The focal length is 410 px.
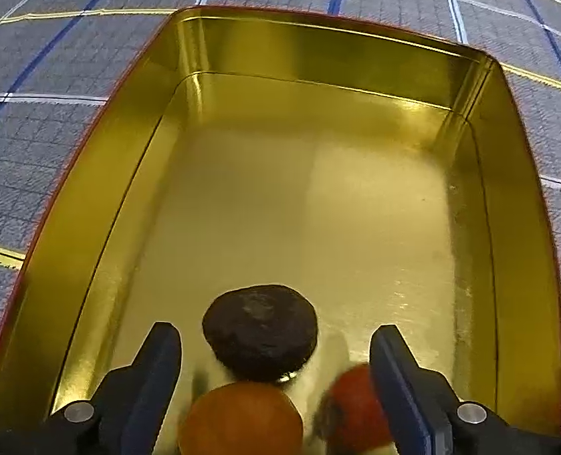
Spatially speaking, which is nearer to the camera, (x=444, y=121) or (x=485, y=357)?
(x=485, y=357)

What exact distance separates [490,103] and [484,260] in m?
0.082

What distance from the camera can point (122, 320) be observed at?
0.511 feet

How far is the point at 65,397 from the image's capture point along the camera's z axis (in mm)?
135

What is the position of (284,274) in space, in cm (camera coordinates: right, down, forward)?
(0.2, 2.0, 17.0)

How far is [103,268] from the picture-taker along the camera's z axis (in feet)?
0.540

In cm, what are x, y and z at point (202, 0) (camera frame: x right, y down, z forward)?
(-6.1, -18.0, 28.6)

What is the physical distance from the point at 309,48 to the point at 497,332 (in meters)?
0.171

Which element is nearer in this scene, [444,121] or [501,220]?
[501,220]

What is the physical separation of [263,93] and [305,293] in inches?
4.71

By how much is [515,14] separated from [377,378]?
0.386 m

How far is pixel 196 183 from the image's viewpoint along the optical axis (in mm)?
192

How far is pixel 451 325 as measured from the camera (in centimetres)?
15.9

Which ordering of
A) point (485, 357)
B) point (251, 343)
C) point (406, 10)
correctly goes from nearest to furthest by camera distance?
point (251, 343)
point (485, 357)
point (406, 10)

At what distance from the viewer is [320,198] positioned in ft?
0.624

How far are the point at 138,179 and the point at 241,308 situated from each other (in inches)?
3.64

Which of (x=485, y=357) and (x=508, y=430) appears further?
(x=485, y=357)

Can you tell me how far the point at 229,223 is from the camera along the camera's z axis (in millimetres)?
181

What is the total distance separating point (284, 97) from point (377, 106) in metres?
0.053

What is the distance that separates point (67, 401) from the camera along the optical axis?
134 millimetres

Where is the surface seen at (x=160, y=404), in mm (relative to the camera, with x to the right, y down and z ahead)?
(-30, 44, 93)

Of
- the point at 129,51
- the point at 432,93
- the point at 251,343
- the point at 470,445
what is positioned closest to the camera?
the point at 470,445

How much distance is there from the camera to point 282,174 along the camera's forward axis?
7.74 inches
